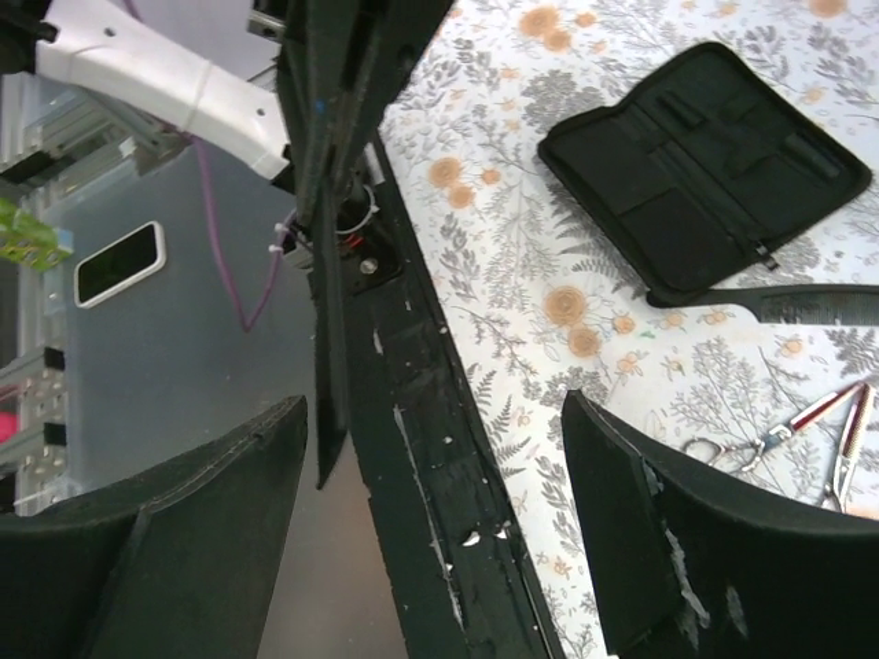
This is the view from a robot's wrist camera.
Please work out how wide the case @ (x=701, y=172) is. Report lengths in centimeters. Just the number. 20.8
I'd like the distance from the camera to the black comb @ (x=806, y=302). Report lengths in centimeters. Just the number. 45.0
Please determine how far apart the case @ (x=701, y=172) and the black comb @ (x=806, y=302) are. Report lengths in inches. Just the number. 6.0
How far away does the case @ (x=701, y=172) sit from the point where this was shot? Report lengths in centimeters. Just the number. 50.6
